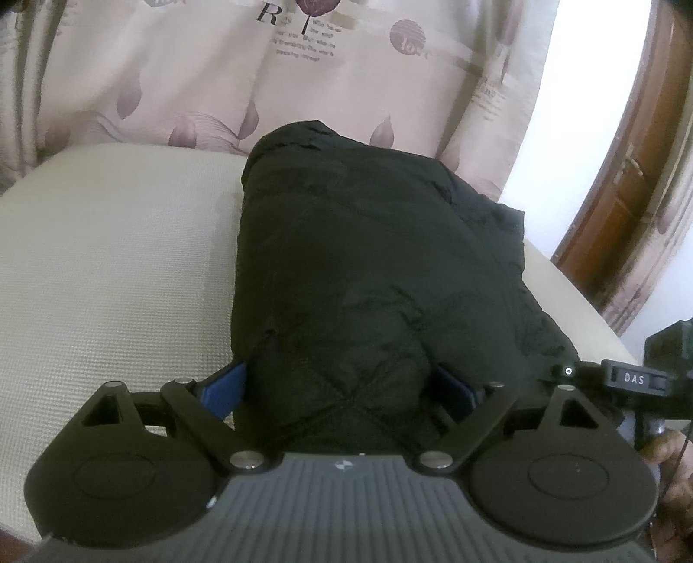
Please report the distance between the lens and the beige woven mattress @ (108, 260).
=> About 25.7 cm from the camera.
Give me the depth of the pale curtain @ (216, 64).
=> Somewhere near 44.9 cm.
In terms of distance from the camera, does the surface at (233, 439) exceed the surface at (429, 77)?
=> Nope.
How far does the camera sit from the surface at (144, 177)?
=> The depth is 40.5 cm.
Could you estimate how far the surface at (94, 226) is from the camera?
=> It's 28.1 cm away.
